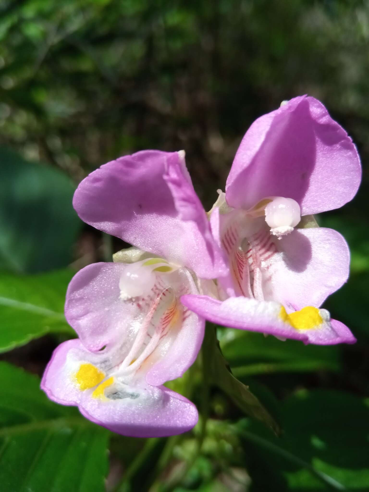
Judging by eye, the purple-pink petal at (x=264, y=320) is 5.8 cm from the camera.
Going straight from the white anther cap at (x=282, y=215) to the pink flower at (x=138, y=298) covers 1.9 cm.
The spot at (x=47, y=383) lies at a distance from the purple-pink petal at (x=264, y=320) of about 2.7 cm.
The scene depth at the pink flower at (x=138, y=298) is 7.1 cm.
The spot at (x=225, y=215) is at a depth of 6.9 cm.
In this image, the depth of the white anther cap at (x=282, y=215) is roughly 6.7 cm.
